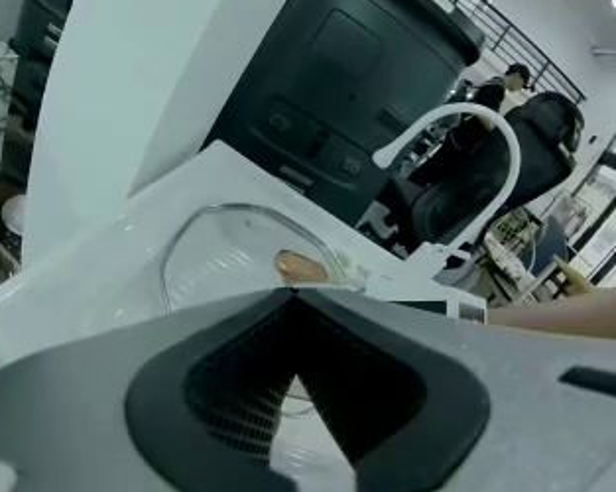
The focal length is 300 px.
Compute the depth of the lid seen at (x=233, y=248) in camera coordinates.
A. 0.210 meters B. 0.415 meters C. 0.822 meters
B. 0.415 meters
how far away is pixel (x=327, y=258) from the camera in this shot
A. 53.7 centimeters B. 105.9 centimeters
A. 53.7 centimeters
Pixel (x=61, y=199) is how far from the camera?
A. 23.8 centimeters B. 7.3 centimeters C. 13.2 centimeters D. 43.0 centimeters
D. 43.0 centimeters
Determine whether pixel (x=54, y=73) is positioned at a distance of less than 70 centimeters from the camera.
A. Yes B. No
A. Yes
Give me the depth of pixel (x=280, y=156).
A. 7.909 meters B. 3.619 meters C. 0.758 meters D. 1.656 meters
C. 0.758 meters
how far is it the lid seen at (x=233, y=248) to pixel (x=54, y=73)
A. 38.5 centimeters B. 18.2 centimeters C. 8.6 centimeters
A. 38.5 centimeters
